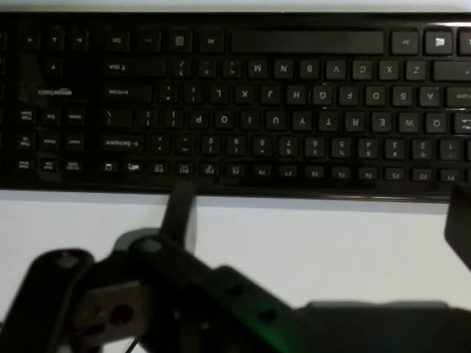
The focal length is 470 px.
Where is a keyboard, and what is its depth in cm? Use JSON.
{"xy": [256, 105], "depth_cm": 34.5}
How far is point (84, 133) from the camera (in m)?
0.352
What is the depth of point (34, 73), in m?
0.357
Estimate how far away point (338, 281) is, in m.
0.358
